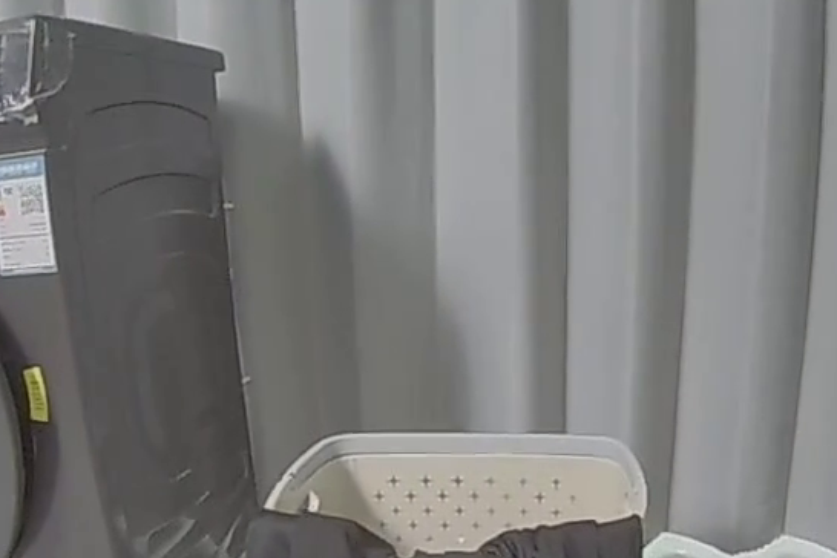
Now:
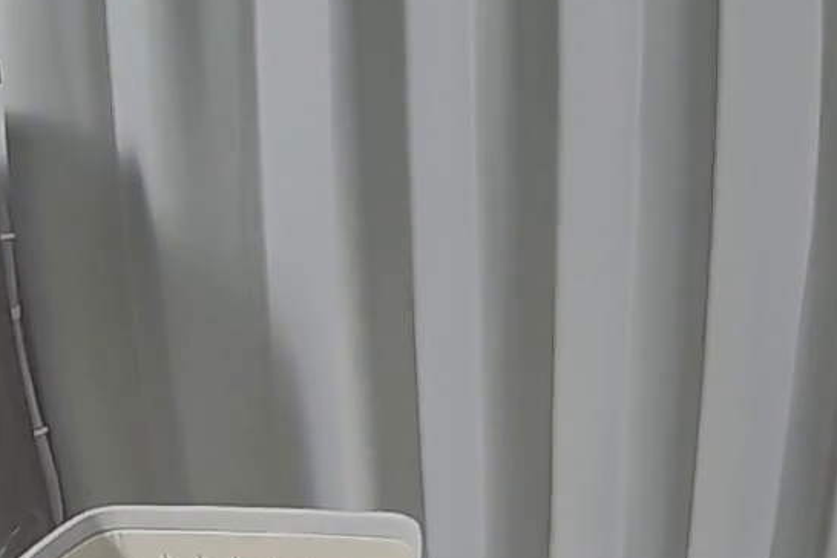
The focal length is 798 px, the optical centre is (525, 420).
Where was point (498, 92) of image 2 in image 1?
[654, 101]
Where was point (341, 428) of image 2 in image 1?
[507, 383]
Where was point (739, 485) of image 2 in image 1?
[835, 433]
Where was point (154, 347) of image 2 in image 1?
[338, 309]
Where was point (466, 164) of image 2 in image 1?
[625, 159]
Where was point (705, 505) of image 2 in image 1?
[805, 451]
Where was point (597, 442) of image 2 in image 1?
[720, 395]
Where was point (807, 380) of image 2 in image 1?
out of view
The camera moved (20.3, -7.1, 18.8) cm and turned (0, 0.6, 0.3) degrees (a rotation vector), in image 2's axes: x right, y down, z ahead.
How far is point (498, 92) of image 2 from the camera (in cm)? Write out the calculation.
Match in image 1: (654, 101)
Lens distortion: too large to triangulate
Depth by eye ≈ 90.8 cm
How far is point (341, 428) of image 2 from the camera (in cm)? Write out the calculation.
Match in image 1: (507, 383)
Lens distortion: small
With the camera's turn undone = (507, 383) rotated by (0, -0.6, -0.3) degrees = (498, 383)
Parallax in x = 498 − 341 = 157 px
Pixels from centre = 498 − 525 = -27 px
Depth = (focal length × move right − pixels from centre × move ahead) ÷ parallax = (798 × 20.3 − (-27) × 18.8) ÷ 157 = (16199.4 − (-507.6)) ÷ 157 = 16707 ÷ 157 = 106.4 cm
